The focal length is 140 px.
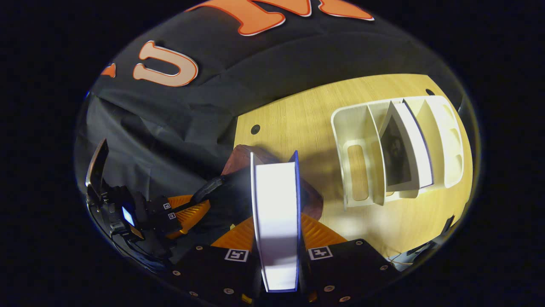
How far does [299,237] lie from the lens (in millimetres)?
89

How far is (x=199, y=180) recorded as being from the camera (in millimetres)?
676

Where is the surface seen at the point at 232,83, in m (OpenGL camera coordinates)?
(-0.149, 0.303, -0.421)

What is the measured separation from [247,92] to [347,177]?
50.2 centimetres

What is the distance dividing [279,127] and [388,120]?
1.406ft

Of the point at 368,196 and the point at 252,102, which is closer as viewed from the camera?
the point at 368,196

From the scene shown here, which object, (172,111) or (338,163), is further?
(172,111)

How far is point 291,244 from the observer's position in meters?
0.092

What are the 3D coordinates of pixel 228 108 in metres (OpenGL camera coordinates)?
(-0.221, 0.276, -0.617)

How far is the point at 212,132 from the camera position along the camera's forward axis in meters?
0.675

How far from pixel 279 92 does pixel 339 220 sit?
0.584 metres

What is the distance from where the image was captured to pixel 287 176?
0.107 metres

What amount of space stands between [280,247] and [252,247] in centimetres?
2.8

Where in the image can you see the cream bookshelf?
(400, 149)

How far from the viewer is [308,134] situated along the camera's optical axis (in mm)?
482

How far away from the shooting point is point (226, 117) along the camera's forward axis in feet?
2.311

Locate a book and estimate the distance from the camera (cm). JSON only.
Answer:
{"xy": [276, 213], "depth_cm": 10.1}

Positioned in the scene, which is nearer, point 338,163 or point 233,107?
point 338,163

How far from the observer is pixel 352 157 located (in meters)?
0.370
